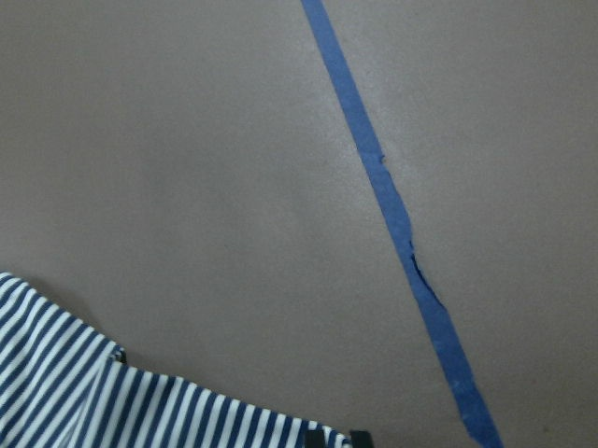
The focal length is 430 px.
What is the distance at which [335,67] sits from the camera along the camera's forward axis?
0.214 m

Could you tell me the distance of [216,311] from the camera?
0.613ft

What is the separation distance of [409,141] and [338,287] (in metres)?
0.073

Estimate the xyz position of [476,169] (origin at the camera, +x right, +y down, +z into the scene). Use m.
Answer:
(0.075, -0.023, 0.185)

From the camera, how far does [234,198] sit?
7.95 inches

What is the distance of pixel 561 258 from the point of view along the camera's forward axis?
0.553 ft

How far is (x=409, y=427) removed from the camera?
160 mm

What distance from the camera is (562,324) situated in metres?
0.161

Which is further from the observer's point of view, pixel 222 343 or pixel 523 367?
pixel 222 343

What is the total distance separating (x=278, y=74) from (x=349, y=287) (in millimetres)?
114

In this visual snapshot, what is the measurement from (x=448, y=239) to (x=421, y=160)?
38 mm

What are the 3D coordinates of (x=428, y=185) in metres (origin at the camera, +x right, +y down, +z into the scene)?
(0.055, -0.016, 0.187)

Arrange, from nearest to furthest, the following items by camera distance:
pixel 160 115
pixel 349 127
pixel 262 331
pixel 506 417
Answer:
pixel 506 417 → pixel 262 331 → pixel 349 127 → pixel 160 115

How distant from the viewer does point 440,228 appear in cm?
18.0

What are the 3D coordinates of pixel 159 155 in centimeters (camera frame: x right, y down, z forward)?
(-7.1, -3.4, 21.6)

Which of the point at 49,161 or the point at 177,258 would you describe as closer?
the point at 177,258

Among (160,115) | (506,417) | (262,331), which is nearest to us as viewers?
(506,417)

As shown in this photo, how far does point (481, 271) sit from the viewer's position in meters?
0.172

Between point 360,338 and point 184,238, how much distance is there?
91mm

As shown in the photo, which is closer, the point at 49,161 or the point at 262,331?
the point at 262,331

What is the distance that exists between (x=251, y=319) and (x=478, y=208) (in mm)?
106

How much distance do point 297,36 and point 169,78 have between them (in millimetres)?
71

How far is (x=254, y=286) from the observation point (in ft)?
0.614
